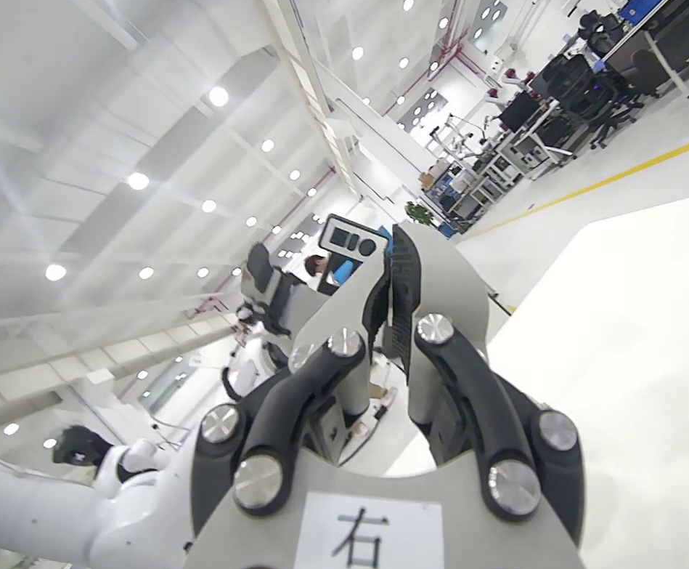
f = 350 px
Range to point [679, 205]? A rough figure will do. Depth: 1 ft.
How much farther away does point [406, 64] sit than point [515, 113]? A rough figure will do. About 4 ft further away.
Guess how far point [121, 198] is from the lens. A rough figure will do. Its depth is about 12 ft.
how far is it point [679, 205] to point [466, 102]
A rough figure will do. It comes to 21 ft.
